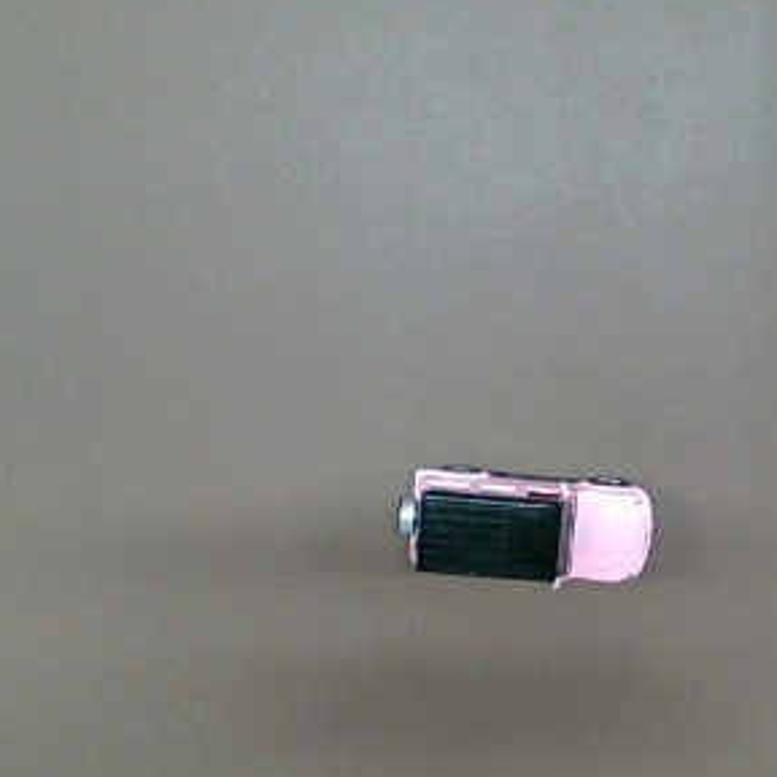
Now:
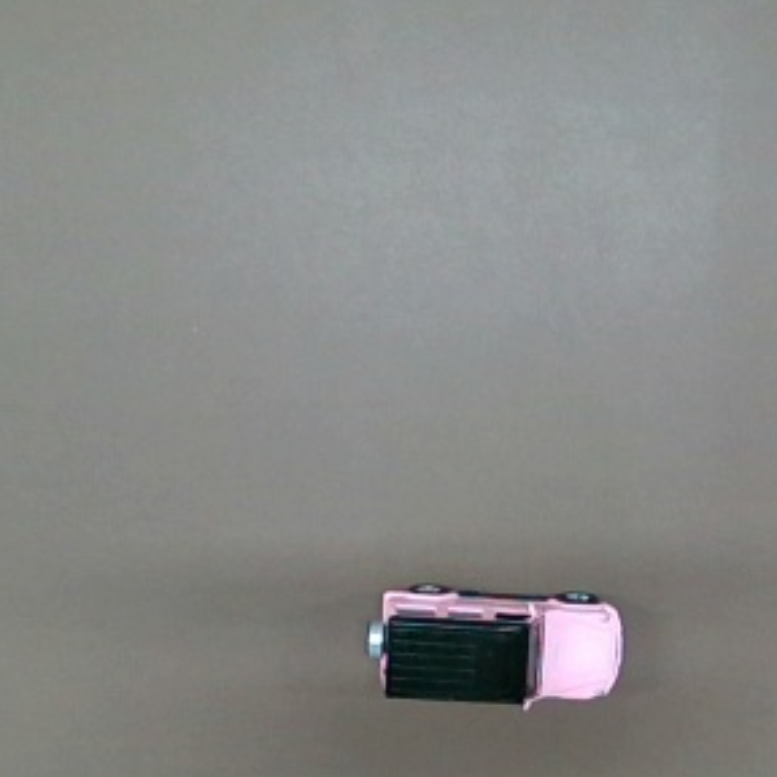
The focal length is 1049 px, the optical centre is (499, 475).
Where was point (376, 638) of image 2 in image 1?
[408, 514]
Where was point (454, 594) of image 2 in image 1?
[486, 474]
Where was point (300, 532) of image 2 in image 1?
[332, 409]
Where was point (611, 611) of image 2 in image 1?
[642, 494]
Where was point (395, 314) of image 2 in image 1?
[433, 189]
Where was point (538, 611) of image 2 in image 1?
[570, 491]
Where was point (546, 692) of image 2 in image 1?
[575, 572]
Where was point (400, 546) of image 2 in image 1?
[432, 426]
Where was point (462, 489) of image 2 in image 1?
[496, 370]
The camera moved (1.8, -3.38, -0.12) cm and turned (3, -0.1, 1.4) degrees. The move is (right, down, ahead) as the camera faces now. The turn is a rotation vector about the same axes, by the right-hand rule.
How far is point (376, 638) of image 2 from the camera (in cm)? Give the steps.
Match in image 1: (408, 514)
Lens distortion: small
Without the rotation = (408, 514) rotated by (-3, 0.1, -1.4) degrees = (411, 571)
Disparity in y = 571 − 638 = -67 px
Pixels from centre = 571 − 475 = 96 px
Depth = (focal length × move down − pixels from centre × move ahead) / disparity = (1049 × (-3.38) − 96 × (-0.12)) / (-67) = (-3545.62 − (-11.52)) / (-67) = -3534.1 / (-67) = 52.7 cm
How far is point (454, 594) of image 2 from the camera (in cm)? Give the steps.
Match in image 1: (486, 474)
Lens distortion: small
Without the rotation = (486, 474) rotated by (-3, 0.1, -1.4) degrees = (488, 529)
Disparity in y = 529 − 594 = -65 px
Pixels from centre = 529 − 475 = 54 px
Depth = (focal length × move down − pixels from centre × move ahead) / disparity = (1049 × (-3.38) − 54 × (-0.12)) / (-65) = (-3545.62 − (-6.48)) / (-65) = -3539.14 / (-65) = 54.4 cm
